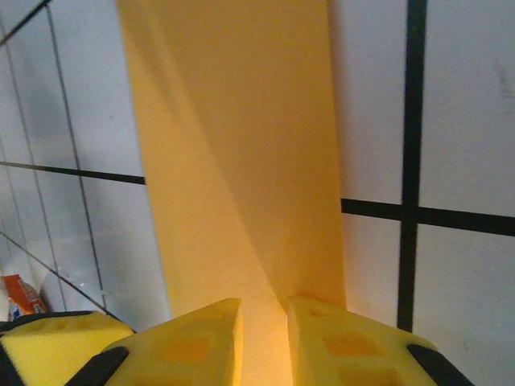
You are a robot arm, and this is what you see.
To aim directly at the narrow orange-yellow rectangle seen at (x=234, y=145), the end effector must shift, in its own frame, up.
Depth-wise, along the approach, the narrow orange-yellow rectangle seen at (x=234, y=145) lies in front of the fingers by 3.5 cm.
